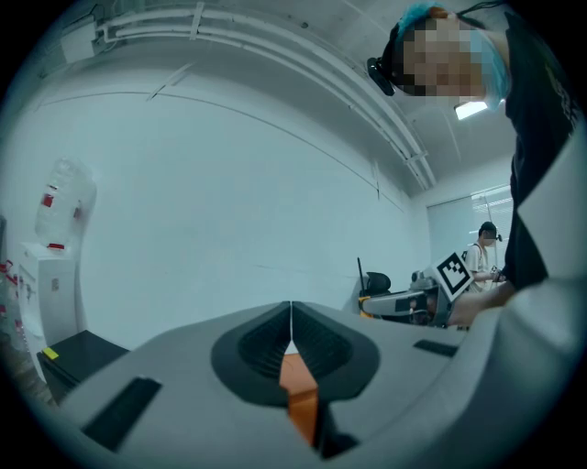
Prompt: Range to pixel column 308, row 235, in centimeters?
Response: ~97.3 cm

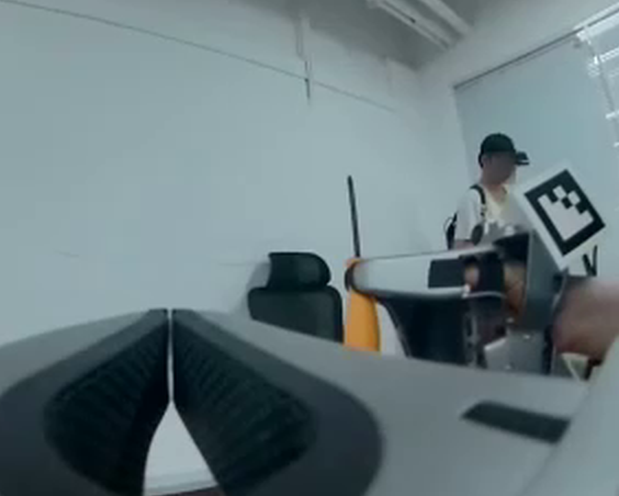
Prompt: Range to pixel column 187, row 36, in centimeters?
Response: ~139.5 cm

